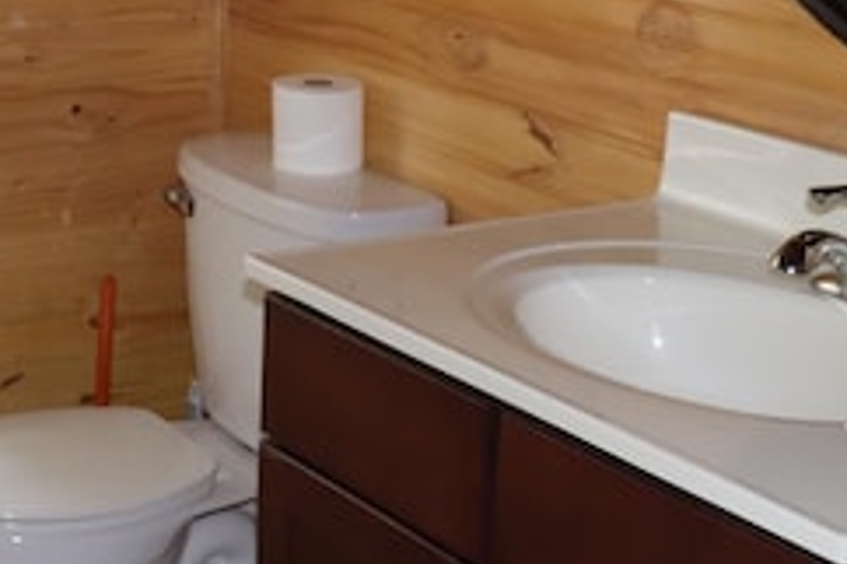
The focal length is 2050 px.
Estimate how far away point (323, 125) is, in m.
2.79
